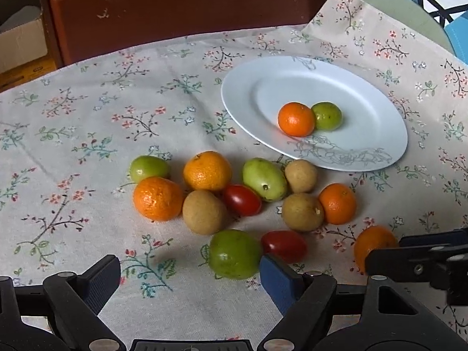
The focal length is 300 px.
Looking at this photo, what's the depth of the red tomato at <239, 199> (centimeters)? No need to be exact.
20 centimeters from the camera.
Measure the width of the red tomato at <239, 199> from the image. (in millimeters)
19 millimeters or so.
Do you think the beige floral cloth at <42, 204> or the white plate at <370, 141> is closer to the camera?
The beige floral cloth, by the look of it.
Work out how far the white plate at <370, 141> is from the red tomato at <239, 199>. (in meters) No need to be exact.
It's about 0.16 meters.
